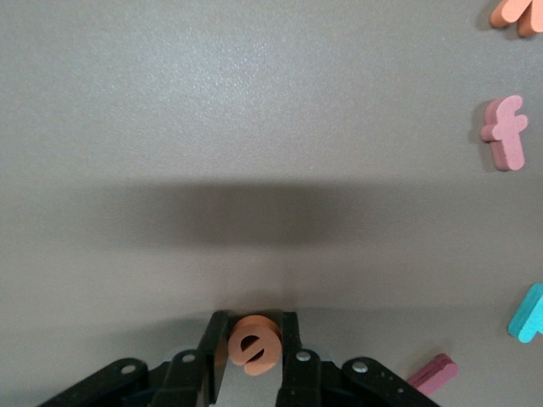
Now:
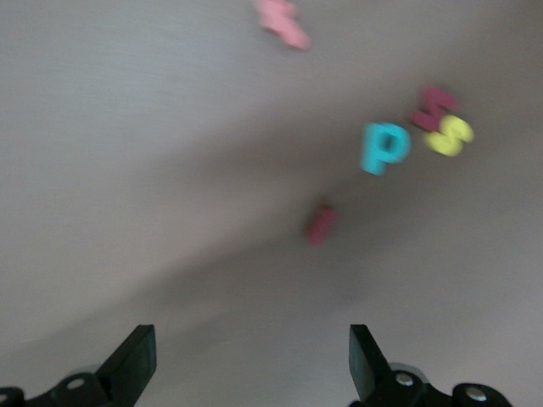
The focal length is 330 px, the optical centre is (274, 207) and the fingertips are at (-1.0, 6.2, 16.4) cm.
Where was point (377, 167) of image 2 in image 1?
[531, 337]
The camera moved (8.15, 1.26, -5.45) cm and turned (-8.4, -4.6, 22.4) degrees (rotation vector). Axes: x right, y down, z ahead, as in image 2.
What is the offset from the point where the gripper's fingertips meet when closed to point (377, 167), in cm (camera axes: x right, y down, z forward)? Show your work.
Match in image 1: (531, 337)
Lens distortion: small
Corrected for the turn = (531, 337) rotated by (8.4, 4.6, -22.4) degrees = (592, 176)
Disparity in x = 592 − 377 = 215 px
Pixels from centre = 592 − 274 = 318 px
Depth = (focal length × move right − pixels from centre × move ahead) ÷ disparity = (330 × 8.15 − 318 × (-5.45)) ÷ 215 = (2689.5 − (-1733.1)) ÷ 215 = 4422.6 ÷ 215 = 20.6 cm
Right of the camera = (x − centre x) × depth ÷ focal length = (377 − 274) × 20.6 ÷ 330 = 6.4 cm
Down from the camera = (y − centre y) × depth ÷ focal length = (167 − 207) × 20.6 ÷ 330 = -2.5 cm
Offset = (right, down, depth) − fingertips = (6.4, -2.5, 20.6) − (-1.0, 6.2, 16.4) = (7.4, -8.7, 4.2) cm
Is that point where the fingertips would close? no
